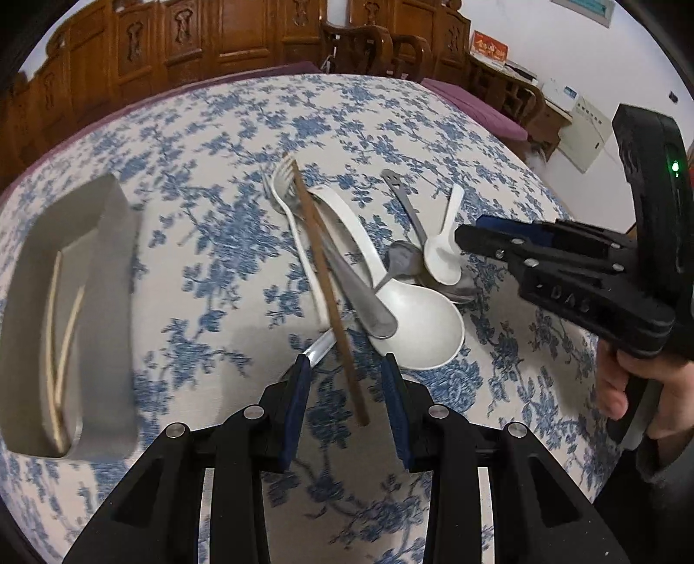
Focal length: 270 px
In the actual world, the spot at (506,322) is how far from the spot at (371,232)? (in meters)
0.129 m
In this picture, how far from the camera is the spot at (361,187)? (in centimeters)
23.0 cm
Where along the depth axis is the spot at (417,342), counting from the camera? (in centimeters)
14.7 cm
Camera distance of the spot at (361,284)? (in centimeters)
16.1 cm
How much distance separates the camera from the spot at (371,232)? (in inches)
8.0 in
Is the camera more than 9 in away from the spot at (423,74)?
yes
